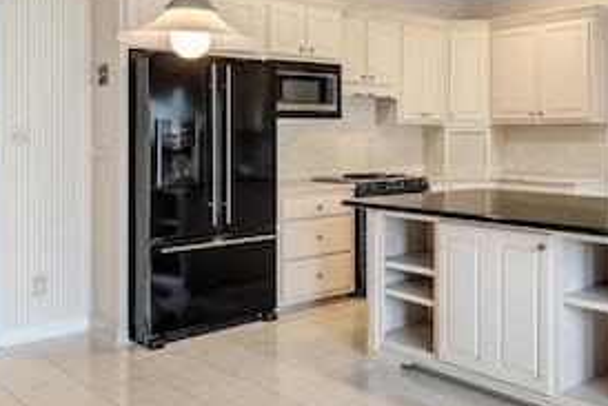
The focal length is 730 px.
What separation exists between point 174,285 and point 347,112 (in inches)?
87.8

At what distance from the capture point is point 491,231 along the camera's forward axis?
3.27m

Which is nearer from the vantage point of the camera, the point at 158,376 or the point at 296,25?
the point at 158,376

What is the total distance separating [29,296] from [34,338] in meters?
0.26

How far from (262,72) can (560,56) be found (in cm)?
247

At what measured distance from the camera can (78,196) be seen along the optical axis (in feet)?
16.6

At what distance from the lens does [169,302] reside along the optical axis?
4.77 meters

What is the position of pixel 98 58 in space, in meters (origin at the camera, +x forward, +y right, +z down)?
(4.90, -1.26, -0.92)

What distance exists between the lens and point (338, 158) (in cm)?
618

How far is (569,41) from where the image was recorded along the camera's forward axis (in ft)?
18.5

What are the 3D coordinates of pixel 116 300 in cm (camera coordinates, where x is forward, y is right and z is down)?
(483, -111, 59)

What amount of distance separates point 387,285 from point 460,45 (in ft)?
9.97

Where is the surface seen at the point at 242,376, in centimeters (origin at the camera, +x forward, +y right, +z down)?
(405, -29, 90)

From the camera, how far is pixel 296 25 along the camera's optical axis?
528 cm

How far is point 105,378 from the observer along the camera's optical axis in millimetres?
4175

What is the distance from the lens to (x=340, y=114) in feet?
18.3

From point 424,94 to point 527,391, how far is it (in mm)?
3508

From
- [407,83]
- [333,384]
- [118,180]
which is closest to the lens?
[333,384]

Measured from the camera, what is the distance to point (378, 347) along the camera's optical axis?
4029 millimetres

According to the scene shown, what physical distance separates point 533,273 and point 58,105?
323cm

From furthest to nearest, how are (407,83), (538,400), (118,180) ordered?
1. (407,83)
2. (118,180)
3. (538,400)

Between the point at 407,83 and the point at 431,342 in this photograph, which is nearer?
the point at 431,342

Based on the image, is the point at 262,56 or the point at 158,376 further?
the point at 262,56
